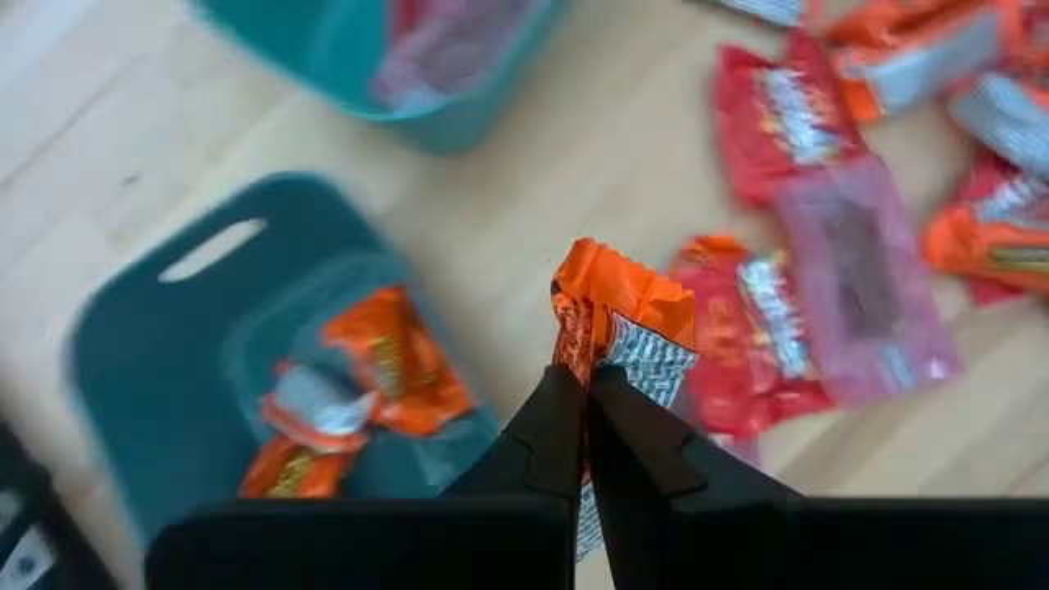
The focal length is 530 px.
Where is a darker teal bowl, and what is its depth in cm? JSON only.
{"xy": [148, 343], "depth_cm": 25.0}
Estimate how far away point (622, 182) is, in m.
0.277
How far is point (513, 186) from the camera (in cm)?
28.4
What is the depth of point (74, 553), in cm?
28.7
